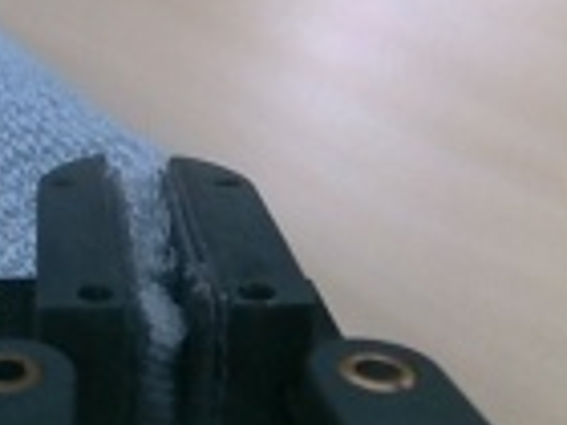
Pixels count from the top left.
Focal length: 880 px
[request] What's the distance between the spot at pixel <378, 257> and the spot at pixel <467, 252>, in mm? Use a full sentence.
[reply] The distance of the spot at pixel <378, 257> from the spot at pixel <467, 252> is about 29 mm.
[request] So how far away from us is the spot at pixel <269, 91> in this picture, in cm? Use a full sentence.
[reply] The camera sees the spot at pixel <269, 91> at a depth of 38.6 cm.
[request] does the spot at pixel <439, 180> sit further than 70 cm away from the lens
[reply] nope
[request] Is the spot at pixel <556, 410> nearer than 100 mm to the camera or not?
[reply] nope
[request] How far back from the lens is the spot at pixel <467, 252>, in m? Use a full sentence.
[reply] The camera sees the spot at pixel <467, 252> at a depth of 0.325 m.
